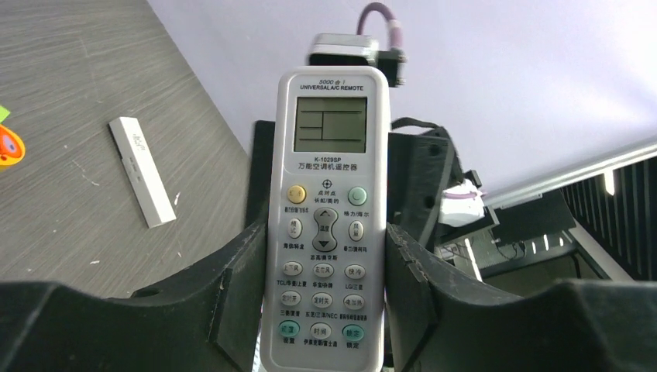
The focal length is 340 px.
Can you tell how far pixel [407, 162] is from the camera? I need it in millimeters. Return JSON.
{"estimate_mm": 200}
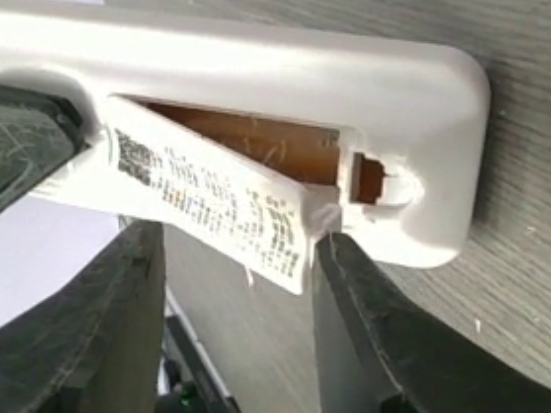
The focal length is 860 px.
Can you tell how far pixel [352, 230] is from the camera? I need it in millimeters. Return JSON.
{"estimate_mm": 180}
